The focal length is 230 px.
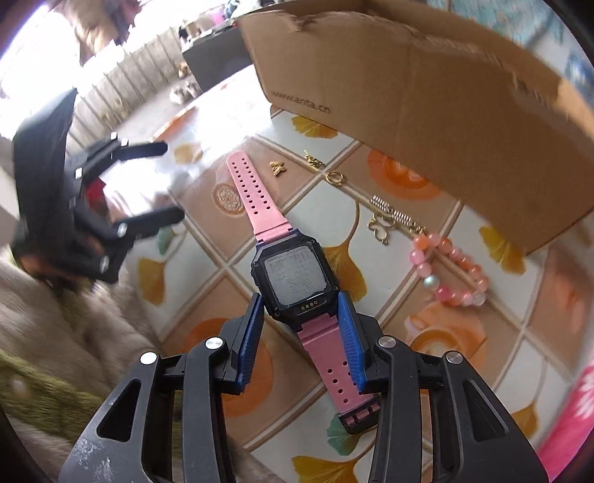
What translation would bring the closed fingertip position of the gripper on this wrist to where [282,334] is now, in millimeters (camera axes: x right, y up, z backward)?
(-14, -21, -10)

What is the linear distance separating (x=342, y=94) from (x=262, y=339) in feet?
0.59

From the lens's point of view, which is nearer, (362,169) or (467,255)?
(467,255)

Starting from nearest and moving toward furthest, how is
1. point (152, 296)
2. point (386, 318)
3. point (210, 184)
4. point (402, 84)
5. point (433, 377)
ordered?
point (433, 377), point (402, 84), point (386, 318), point (152, 296), point (210, 184)

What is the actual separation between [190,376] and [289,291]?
0.07 m

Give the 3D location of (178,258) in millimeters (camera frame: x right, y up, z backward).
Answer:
(-105, -12, -175)

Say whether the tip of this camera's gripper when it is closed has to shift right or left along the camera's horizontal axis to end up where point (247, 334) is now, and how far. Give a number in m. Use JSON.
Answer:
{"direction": "left", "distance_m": 0.023}

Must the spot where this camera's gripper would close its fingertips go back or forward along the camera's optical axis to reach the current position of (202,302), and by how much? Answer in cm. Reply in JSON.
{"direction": "forward", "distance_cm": 2.7}

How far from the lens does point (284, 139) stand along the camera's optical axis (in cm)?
21.0

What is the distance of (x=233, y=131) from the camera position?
0.761 feet

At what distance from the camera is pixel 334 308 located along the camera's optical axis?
124 mm

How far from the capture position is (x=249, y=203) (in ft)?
0.56

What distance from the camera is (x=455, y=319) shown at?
12.1cm

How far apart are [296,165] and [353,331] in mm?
152

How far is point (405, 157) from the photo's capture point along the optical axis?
0.512 feet

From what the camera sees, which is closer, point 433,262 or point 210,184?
point 433,262

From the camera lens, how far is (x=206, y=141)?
9.22 inches

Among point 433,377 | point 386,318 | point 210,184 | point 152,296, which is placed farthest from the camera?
point 210,184

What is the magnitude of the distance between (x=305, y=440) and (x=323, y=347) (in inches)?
2.77

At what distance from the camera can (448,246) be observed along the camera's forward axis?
139 mm

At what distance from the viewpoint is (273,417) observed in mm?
117

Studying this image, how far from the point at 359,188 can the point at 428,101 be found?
9.0 centimetres

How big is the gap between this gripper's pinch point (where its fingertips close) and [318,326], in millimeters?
14

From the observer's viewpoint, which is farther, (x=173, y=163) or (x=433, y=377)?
(x=173, y=163)

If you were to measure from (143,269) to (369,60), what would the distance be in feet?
0.80

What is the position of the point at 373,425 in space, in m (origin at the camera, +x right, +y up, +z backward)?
(0.043, -0.107, -0.099)

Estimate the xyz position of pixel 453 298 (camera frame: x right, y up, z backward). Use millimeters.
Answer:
(102, -36, -126)
